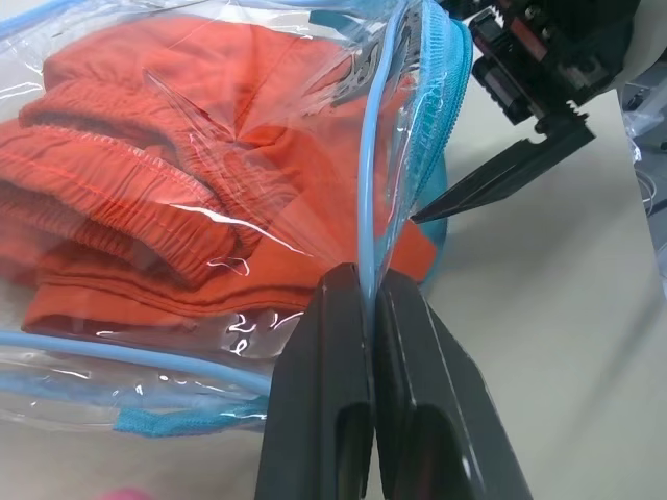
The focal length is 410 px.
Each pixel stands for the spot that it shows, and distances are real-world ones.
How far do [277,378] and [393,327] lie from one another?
0.02 metres

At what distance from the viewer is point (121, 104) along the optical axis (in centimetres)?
15.1

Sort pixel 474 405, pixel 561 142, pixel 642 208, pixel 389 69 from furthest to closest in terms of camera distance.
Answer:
pixel 642 208, pixel 561 142, pixel 389 69, pixel 474 405

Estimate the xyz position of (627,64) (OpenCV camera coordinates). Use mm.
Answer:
(112, -71, 154)

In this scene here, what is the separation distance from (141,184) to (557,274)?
19.2 centimetres

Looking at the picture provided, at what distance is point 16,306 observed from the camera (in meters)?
0.14

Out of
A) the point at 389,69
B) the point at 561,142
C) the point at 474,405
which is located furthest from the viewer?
the point at 561,142

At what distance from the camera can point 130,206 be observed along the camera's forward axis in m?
0.12

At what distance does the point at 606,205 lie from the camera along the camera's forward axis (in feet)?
0.79

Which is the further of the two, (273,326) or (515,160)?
(515,160)

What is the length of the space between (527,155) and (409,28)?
81mm

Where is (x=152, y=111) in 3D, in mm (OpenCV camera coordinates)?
(-67, -51, 150)

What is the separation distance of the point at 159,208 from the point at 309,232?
1.82 inches

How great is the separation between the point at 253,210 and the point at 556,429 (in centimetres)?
14.7

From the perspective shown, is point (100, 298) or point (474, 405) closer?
point (474, 405)

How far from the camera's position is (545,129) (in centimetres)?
17.4

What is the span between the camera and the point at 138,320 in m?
0.12

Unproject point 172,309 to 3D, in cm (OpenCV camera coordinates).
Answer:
(-4.9, 1.8, 12.4)

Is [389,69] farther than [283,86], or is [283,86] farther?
[283,86]

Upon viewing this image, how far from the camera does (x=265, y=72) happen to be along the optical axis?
172 millimetres

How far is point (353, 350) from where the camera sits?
64 millimetres

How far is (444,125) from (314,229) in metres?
0.05

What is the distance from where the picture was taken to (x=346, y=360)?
62 mm
